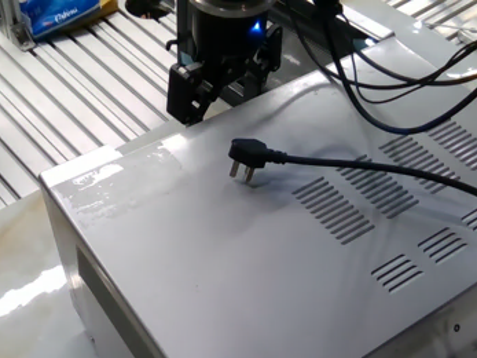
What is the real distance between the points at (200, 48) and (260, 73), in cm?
10.0
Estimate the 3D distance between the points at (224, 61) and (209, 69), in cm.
2.0
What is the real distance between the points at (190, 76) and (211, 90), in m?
0.039
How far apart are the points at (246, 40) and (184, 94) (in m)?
0.081
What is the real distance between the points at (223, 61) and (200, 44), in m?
0.033
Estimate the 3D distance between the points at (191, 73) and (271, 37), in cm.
11.7
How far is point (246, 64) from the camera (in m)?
0.672
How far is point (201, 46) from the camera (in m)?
0.635
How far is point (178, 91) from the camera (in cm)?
64.9
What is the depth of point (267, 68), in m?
0.725
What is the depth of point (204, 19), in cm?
61.2
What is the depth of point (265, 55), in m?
0.734
